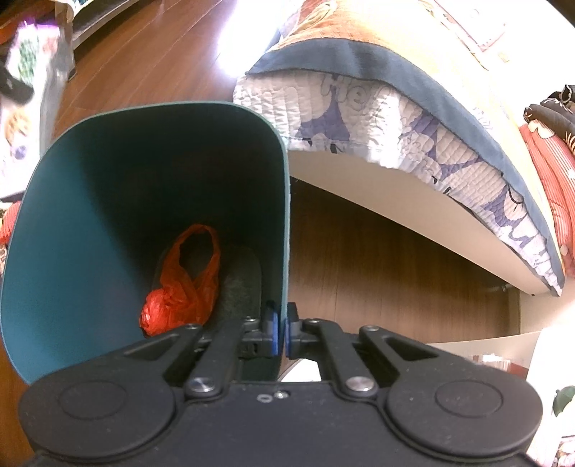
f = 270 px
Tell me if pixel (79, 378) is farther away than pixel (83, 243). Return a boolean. false
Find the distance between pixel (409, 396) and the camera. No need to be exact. Roughly 47 mm from the viewpoint.
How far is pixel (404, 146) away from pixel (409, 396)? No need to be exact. Looks like 228 mm.
